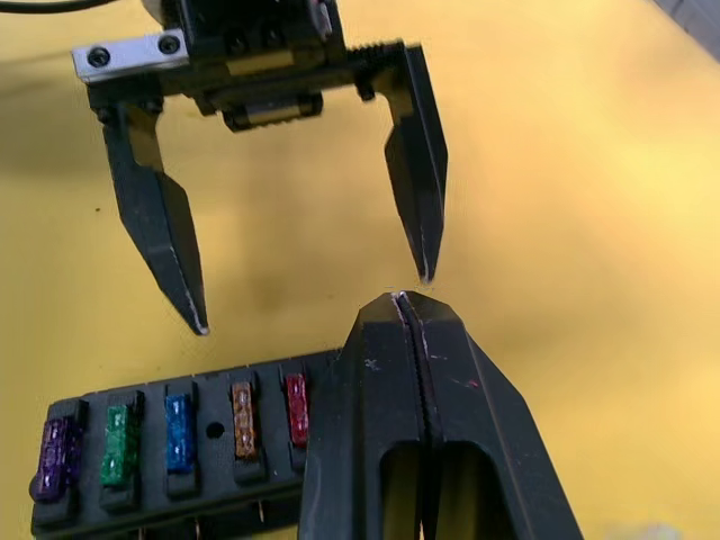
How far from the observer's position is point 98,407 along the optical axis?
13.5cm

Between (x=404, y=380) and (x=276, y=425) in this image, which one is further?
(x=276, y=425)

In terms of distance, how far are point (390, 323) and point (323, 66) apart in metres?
0.106

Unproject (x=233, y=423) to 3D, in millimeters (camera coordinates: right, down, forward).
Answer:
(-38, 47, 133)

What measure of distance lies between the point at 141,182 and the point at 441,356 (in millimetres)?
111

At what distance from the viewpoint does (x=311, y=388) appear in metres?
0.140

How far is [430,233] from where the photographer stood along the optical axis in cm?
14.9

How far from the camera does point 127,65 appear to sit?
0.427ft

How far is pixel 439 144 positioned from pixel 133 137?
0.099m

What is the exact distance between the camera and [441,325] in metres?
0.075

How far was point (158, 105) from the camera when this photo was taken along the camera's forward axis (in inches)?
5.65

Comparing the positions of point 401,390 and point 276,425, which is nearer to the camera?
point 401,390

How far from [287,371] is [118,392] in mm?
53

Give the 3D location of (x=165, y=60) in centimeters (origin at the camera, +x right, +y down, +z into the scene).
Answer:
(-5.7, -6.2, 13.0)

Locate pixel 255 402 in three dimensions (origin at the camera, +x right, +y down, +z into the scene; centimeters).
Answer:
(-3.2, 4.2, 13.7)

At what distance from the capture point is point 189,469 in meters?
0.124

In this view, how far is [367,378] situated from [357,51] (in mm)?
124

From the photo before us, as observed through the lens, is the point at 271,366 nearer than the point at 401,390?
No

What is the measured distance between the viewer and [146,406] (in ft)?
0.449

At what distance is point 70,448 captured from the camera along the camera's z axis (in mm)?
124
